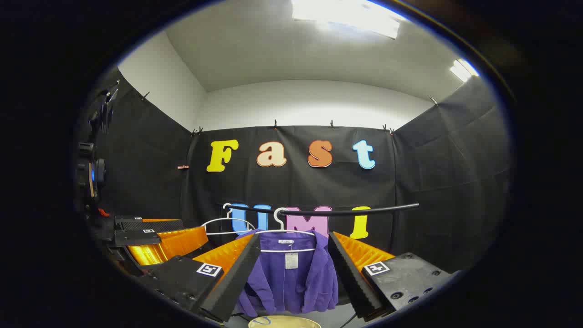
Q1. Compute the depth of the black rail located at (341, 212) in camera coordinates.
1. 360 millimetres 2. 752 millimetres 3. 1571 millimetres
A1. 1

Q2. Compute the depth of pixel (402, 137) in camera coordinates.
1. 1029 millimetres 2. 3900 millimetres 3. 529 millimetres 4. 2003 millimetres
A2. 1

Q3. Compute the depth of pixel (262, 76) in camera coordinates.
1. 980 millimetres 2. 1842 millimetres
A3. 2

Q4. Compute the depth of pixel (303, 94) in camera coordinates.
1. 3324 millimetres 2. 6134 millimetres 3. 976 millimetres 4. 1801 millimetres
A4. 4

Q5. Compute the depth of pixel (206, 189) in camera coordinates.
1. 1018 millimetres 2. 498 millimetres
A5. 1

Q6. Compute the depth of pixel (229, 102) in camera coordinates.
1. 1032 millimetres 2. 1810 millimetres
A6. 2

